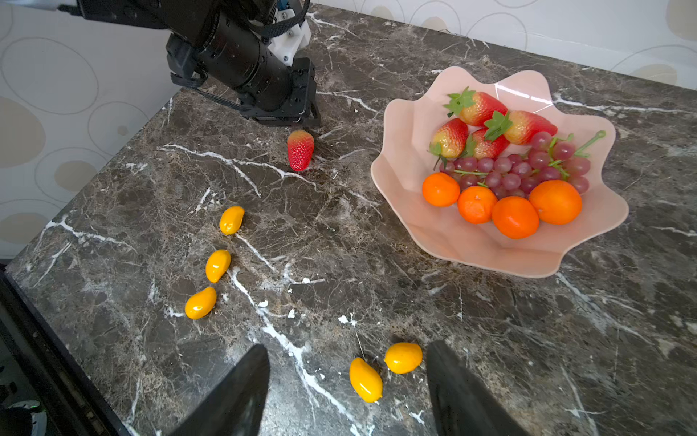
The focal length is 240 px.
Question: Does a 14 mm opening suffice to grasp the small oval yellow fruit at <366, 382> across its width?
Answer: Nope

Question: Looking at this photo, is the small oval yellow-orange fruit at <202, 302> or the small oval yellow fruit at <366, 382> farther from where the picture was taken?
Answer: The small oval yellow-orange fruit

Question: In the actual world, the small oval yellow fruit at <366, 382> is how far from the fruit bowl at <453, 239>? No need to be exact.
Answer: Approx. 165 mm

